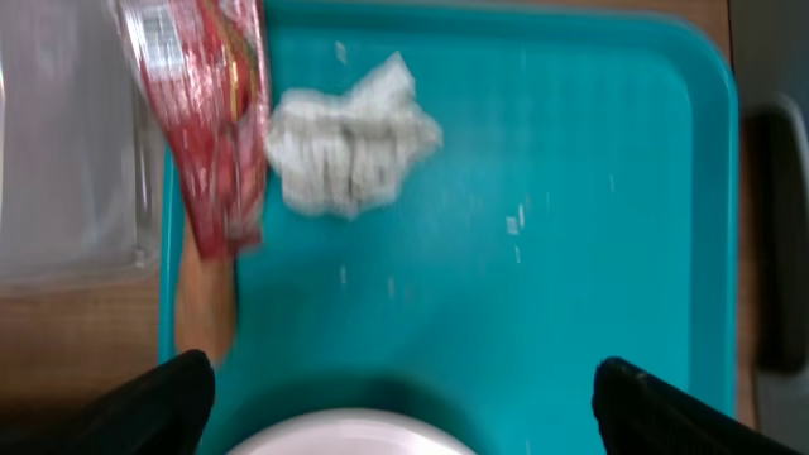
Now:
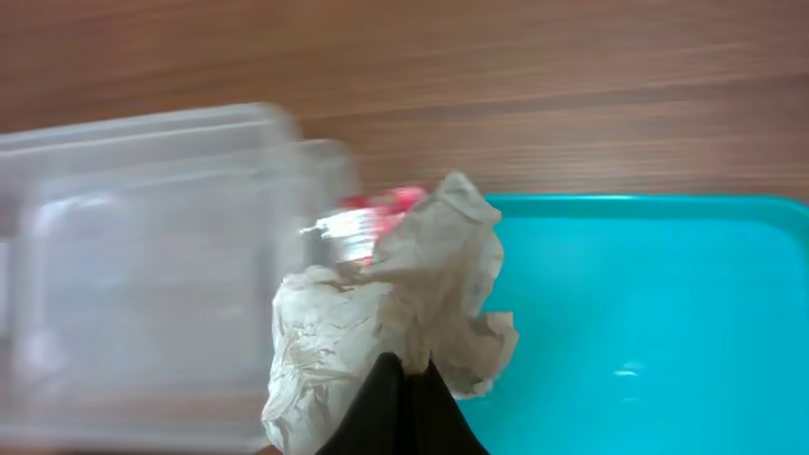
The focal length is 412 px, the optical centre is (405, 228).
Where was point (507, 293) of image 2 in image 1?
hidden
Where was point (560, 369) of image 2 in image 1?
[445, 228]
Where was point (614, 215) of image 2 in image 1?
[508, 43]
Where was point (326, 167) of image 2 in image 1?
out of view
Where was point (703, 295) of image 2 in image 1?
[598, 137]
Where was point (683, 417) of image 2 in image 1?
[575, 273]
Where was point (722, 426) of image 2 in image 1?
[611, 278]
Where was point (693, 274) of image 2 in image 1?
[588, 114]
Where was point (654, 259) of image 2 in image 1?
[549, 97]
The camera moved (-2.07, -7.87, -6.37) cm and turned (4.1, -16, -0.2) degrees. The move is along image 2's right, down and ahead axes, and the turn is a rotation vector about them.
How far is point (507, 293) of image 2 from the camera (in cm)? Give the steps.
Match in image 1: hidden, so can't triangulate
Depth by eye ≈ 28.5 cm
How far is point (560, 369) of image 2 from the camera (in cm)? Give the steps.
Match in image 1: (445, 228)
Lens distortion: small
With the camera's turn undone = (445, 228) rotated by (-4.1, 16, 0.2) degrees = (568, 259)
Shift in y = 259 - 369 = -110 px
Pixels from centre = 259 - 228 = 31 px
Depth = (focal length × move down - pixels from centre × move ahead) / shift = (412 × (-7.87) - 31 × (-6.37)) / (-110) = (-3242.44 - (-197.47)) / (-110) = -3044.97 / (-110) = 27.7 cm
